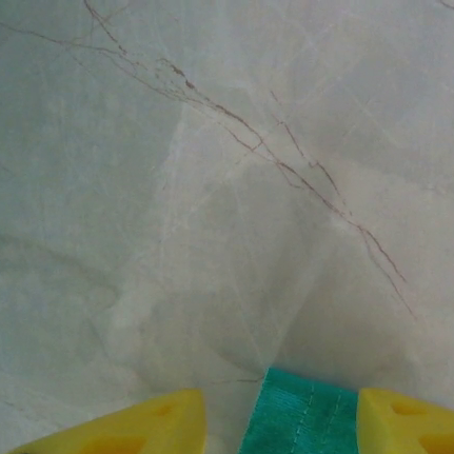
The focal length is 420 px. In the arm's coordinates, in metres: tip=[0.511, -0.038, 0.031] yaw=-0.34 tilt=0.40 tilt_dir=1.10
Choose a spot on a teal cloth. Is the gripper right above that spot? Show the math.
Teal cloth: pixel (298, 453)
Going straight down, the gripper lands at: (279, 400)
Gap right in the picture ~ 0.005 m
Gap up in the picture ~ -0.013 m
Picture right, in the arm's axes = (cos(yaw), sin(yaw)) = (cos(-0.34), sin(-0.34)) = (0.943, -0.333)
Picture up, in the arm's axes = (-sin(yaw), cos(yaw)) = (0.333, 0.943)
Move = gap right * picture right + gap up * picture up = 0.005 * (0.943, -0.333) + (-0.013) * (0.333, 0.943) = (0.000, -0.014) m
New position = tip + move = (0.511, -0.038) + (0.000, -0.014) = (0.511, -0.052) m
Distance to move = sqrt(0.000**2 + (-0.014)**2) = 0.014 m
Lined up (within 0.02 m)? 0.014 < 0.02, so yes
